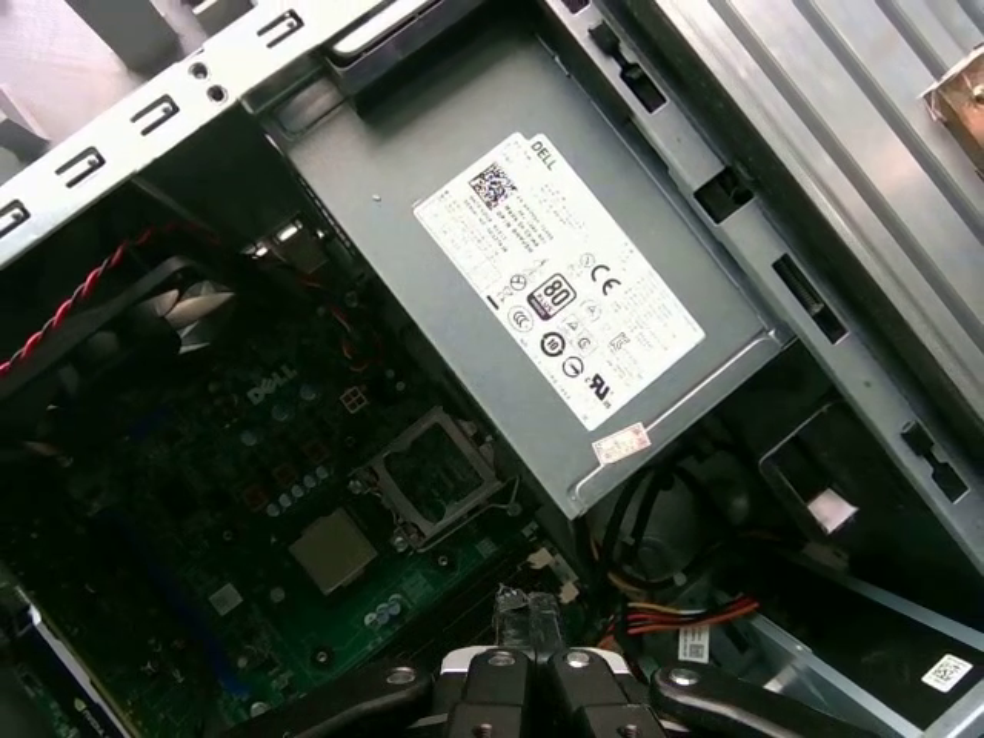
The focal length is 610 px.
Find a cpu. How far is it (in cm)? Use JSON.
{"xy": [334, 551], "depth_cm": 29.4}
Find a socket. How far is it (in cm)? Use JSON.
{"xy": [434, 469], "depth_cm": 29.9}
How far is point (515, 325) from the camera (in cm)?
16.7
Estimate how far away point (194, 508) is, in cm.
29.7
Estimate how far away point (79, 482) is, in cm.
29.4
